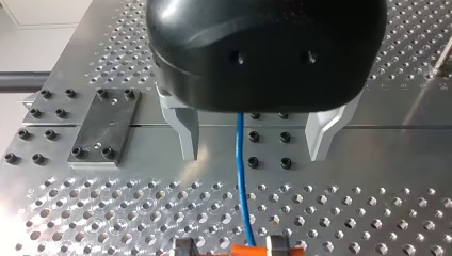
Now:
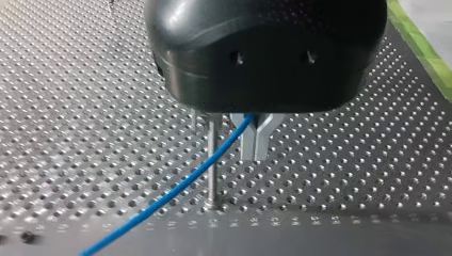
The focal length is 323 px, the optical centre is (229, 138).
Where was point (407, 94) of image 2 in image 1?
out of view
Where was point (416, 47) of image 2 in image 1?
out of view
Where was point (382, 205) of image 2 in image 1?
out of view
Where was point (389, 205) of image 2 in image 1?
out of view
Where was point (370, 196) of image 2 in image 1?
out of view
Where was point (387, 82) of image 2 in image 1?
out of view
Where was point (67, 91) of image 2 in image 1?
out of view
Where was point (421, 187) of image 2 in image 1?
out of view
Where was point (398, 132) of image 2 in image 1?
out of view
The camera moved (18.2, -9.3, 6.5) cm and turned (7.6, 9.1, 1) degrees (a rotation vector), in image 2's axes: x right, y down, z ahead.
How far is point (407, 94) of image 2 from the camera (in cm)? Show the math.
Match in image 1: out of view, so can't triangulate
Depth by eye ≈ 46.5 cm
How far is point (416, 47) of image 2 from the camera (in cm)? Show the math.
Match in image 1: out of view, so can't triangulate
Depth by eye ≈ 55.9 cm
